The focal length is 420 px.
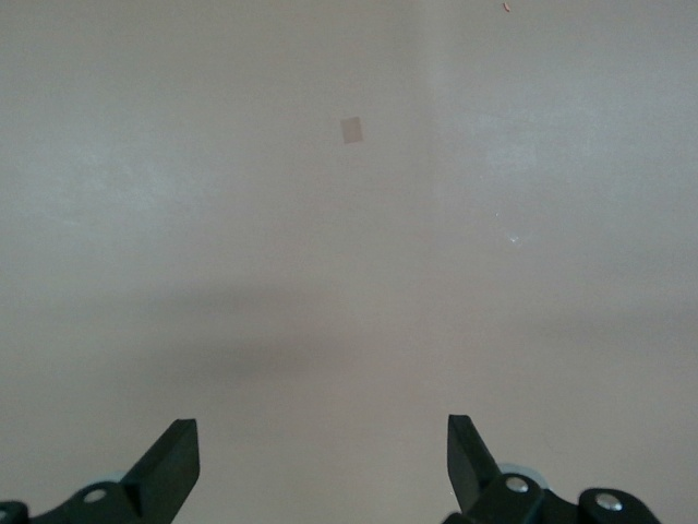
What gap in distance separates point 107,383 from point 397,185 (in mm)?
484

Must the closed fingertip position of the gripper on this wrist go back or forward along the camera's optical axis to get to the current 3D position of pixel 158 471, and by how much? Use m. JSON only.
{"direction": "back", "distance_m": 0.045}

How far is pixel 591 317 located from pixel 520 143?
9.47 inches

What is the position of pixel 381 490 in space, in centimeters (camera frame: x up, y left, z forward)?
(-31.5, -4.0, 59.1)

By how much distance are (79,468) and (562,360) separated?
2.282 ft

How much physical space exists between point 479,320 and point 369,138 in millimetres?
272

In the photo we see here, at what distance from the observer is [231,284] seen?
559 millimetres

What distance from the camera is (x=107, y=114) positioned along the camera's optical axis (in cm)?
53.5

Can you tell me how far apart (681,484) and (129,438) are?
764 mm

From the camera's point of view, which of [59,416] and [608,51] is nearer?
[608,51]

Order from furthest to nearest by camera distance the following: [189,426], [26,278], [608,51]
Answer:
[26,278] → [608,51] → [189,426]

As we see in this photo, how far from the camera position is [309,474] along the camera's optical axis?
0.593 meters

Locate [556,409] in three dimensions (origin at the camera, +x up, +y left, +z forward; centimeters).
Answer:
(-19.1, -27.4, 56.2)

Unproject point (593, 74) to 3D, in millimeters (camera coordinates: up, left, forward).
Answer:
(230, -289, 502)

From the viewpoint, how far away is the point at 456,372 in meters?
0.561

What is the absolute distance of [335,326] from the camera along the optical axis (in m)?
0.561

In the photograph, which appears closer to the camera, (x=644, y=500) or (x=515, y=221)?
(x=515, y=221)

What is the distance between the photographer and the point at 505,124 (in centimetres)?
51.4

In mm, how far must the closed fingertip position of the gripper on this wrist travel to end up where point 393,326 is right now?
398

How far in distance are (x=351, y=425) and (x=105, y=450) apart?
35.8cm

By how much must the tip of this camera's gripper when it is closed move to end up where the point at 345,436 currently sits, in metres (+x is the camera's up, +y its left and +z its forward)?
(-0.171, 0.000, 0.418)

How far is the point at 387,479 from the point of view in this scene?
23.14 inches

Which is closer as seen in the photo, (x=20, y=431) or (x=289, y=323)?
(x=289, y=323)

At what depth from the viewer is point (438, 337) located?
1.824ft

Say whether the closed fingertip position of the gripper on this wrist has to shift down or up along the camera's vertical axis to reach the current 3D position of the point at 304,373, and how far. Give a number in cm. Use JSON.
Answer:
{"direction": "down", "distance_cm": 8.3}

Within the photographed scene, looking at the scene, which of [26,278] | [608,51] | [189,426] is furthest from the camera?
[26,278]

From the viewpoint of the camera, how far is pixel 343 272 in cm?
55.0
